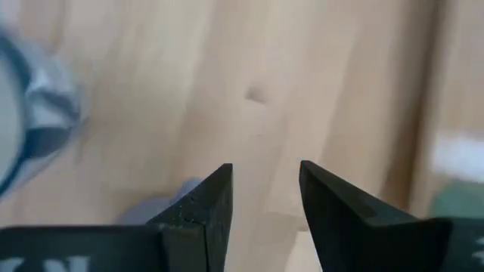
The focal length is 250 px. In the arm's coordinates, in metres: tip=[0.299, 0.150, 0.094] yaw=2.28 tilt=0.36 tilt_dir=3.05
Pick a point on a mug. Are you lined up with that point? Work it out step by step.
Mug: pixel (32, 112)
Spot straight below the gripper: (220, 143)
Gap right in the image ≈ -0.084 m
Gap up in the image ≈ 0.029 m
Image right, in the arm's axes = (cos(yaw), sin(yaw)) = (cos(2.28), sin(2.28)) = (-0.651, 0.759)
Image up, in the arm's axes = (-sin(yaw), cos(yaw)) = (-0.759, -0.651)
Move = gap right · image right + gap up · image up = -0.084 · (-0.651, 0.759) + 0.029 · (-0.759, -0.651) = (0.033, -0.083) m
Target = tip + move = (0.299, 0.150) + (0.033, -0.083) = (0.332, 0.067) m
Distance to move = √(0.033² + (-0.083)²) = 0.089 m
Lined up (within 0.02 m)? 0.089 ≥ 0.02, so no
